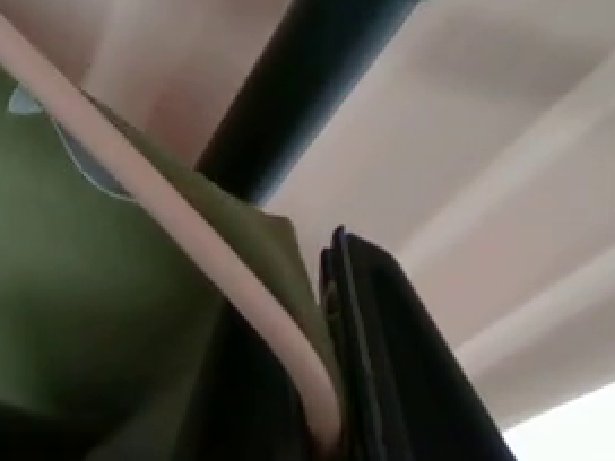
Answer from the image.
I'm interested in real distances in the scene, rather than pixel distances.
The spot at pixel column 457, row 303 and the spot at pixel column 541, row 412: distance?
Measured point to point, the spot at pixel column 457, row 303 and the spot at pixel column 541, row 412 are 213 mm apart.
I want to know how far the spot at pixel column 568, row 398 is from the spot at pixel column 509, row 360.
The real-world distance between the spot at pixel column 568, row 398 and the spot at pixel column 509, row 360 is approximately 80 mm.
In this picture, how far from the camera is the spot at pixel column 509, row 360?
Seen from the camera, the spot at pixel column 509, row 360 lies at a depth of 906 mm.
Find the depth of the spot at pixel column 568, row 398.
Looking through the camera, the spot at pixel column 568, row 398 is about 867 mm away.
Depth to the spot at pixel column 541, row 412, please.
Looking through the camera, the spot at pixel column 541, row 412 is about 896 mm away.
